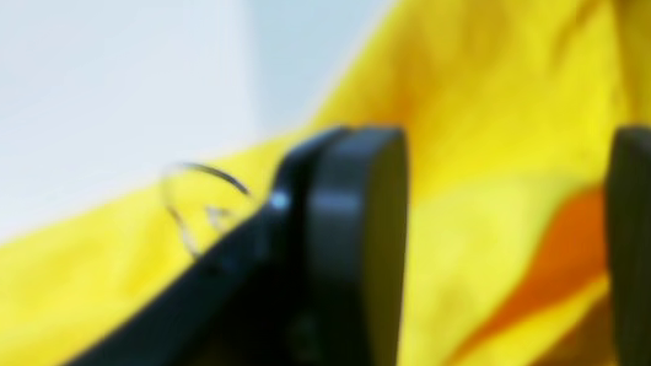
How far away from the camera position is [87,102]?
34.5cm

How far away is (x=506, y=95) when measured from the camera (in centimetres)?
21.4

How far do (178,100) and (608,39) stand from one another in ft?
0.60

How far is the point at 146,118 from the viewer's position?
1.047ft

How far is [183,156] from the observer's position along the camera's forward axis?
0.30m

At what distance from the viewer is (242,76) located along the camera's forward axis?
290 millimetres

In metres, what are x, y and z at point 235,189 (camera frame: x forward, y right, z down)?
(0.278, -0.032, 0.003)

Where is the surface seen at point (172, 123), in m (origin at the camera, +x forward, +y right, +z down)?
(0.309, -0.060, -0.024)

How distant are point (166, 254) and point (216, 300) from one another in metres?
0.21

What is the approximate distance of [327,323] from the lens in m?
0.09

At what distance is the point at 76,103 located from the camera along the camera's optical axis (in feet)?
1.15

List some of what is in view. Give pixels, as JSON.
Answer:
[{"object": "shirt", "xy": [472, 79]}]

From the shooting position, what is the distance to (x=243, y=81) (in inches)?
11.37

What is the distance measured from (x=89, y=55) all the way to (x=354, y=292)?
29.4 cm
